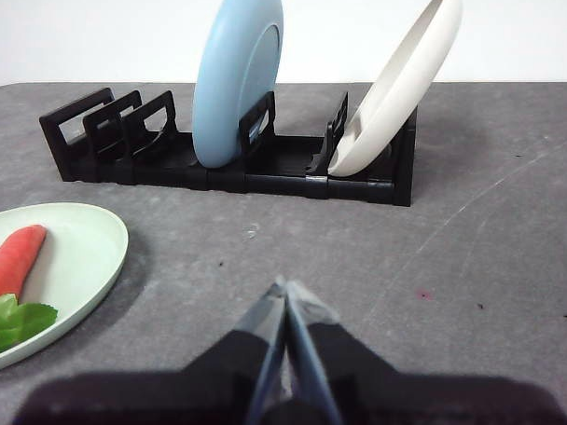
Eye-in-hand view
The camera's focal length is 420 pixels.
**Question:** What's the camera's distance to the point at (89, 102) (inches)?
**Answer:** Around 21.0 in

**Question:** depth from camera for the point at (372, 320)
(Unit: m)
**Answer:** Around 0.286 m

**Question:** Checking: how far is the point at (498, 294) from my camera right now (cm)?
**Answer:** Around 29.7 cm

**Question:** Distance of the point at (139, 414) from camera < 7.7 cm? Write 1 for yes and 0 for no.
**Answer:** 1

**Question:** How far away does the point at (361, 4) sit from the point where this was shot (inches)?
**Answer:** Around 28.0 in

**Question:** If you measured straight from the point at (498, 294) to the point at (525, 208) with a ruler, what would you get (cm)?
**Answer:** Around 12.6 cm

